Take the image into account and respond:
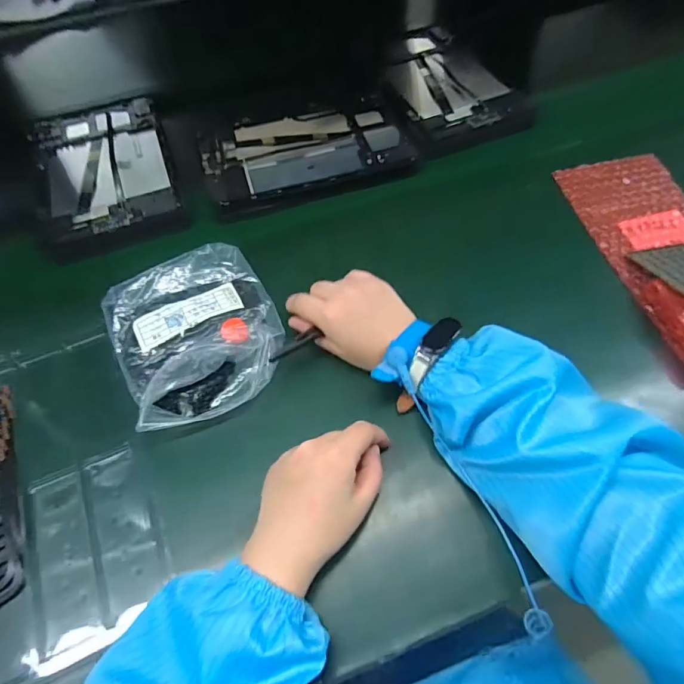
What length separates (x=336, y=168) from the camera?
1.749 ft

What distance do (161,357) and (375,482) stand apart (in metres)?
0.218

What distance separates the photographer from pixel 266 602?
275 mm

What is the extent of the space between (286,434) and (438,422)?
12.9 cm

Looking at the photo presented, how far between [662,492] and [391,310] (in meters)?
0.219

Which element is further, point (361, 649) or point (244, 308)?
point (244, 308)

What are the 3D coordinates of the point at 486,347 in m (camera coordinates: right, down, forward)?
(0.106, 0.004, 0.345)

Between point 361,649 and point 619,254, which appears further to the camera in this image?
point 619,254

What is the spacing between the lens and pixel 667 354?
1.364ft

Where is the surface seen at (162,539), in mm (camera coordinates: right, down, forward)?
(-131, 144, 342)

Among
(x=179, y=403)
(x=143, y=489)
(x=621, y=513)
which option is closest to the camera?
(x=621, y=513)

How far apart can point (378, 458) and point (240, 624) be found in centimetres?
13.9

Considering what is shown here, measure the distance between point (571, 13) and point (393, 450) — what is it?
1519 mm

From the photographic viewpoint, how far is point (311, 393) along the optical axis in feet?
1.349

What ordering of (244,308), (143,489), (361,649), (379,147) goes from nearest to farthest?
(361,649), (143,489), (244,308), (379,147)

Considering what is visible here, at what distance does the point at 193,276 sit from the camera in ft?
1.519

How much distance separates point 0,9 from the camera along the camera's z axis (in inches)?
33.42

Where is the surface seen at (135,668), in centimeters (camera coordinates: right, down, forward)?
(-11.5, 18.2, 26.1)

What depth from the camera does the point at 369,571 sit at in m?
0.330

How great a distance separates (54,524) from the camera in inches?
13.57

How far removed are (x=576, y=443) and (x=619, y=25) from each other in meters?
1.466

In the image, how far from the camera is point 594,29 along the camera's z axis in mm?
1309

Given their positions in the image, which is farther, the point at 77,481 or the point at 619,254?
the point at 619,254
